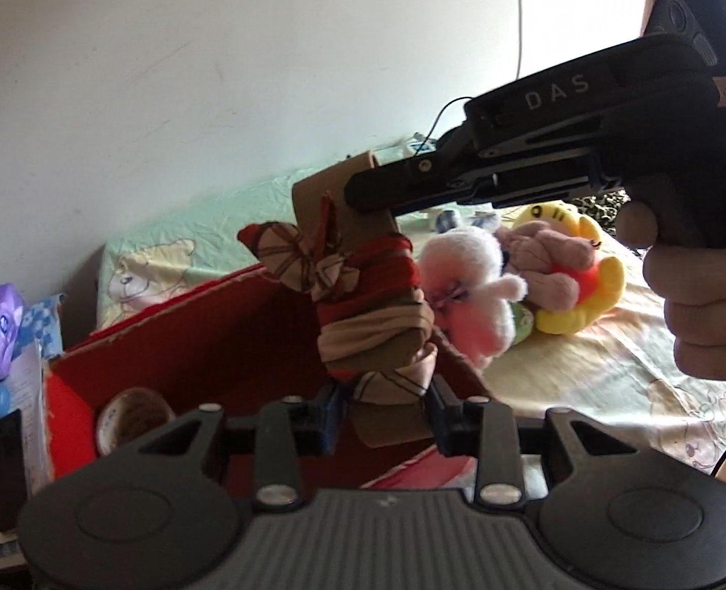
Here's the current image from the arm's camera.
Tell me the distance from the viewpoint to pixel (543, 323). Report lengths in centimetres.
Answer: around 39.0 cm
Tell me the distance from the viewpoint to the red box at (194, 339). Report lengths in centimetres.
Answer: around 33.6 cm
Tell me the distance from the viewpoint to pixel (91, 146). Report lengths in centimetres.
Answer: around 47.0 cm
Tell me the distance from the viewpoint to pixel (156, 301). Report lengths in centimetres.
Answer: around 47.7 cm
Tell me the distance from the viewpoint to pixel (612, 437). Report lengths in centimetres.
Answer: around 7.1 cm
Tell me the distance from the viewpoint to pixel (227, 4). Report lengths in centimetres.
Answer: around 43.7 cm
